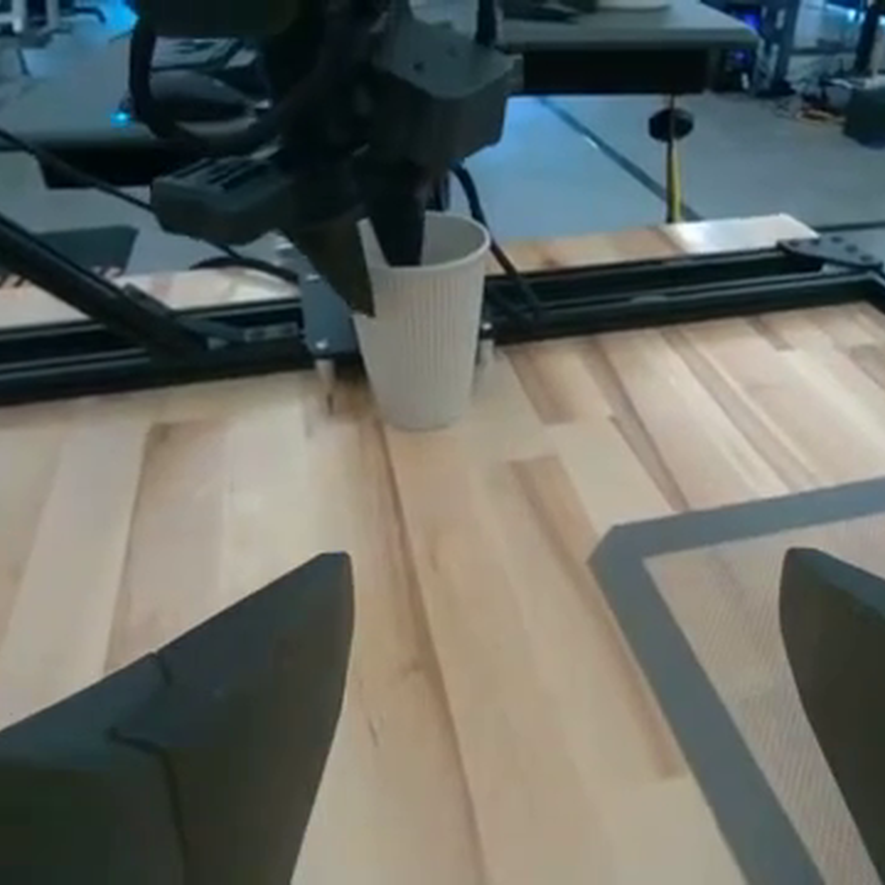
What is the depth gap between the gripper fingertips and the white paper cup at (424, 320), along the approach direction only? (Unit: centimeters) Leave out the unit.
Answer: 32.6
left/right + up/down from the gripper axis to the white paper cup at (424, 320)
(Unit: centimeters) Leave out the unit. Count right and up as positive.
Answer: [-5.0, -3.1]
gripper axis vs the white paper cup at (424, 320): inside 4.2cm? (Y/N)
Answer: N.
